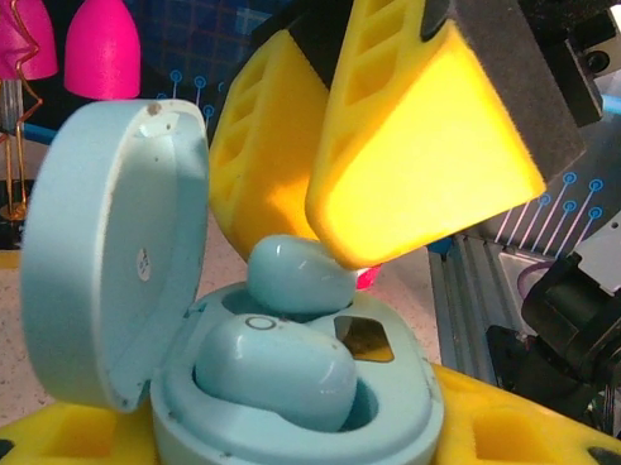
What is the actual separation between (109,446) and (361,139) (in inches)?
2.22

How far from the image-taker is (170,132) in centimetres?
7.9

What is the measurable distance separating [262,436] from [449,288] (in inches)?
24.28

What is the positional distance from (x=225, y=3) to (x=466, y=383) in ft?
2.190

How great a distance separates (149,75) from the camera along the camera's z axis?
0.705 metres

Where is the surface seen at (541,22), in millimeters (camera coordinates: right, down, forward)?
(56, -51, 118)

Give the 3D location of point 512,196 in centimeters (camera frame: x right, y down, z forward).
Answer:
(3.4, -0.6, 8.5)

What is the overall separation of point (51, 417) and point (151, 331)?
0.017 metres

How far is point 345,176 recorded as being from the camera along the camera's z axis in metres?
0.077

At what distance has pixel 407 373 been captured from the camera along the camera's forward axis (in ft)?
0.215

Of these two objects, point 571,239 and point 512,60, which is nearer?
point 512,60

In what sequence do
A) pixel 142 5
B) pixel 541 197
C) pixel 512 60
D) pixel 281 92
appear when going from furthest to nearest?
pixel 541 197 > pixel 142 5 > pixel 281 92 > pixel 512 60

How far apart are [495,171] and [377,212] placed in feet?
0.069

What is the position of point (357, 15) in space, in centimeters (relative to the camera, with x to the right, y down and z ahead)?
(0.9, -4.4, 9.8)

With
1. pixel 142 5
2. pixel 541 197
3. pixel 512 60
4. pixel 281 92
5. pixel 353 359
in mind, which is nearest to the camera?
pixel 353 359

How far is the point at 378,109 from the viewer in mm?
77

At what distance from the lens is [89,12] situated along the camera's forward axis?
0.492 m

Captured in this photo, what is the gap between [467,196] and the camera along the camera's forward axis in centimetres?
8.3

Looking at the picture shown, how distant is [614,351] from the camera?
0.381 metres

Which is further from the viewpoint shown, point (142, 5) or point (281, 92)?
point (142, 5)

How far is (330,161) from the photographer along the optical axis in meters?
0.079

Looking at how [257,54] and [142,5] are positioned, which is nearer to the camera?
[257,54]
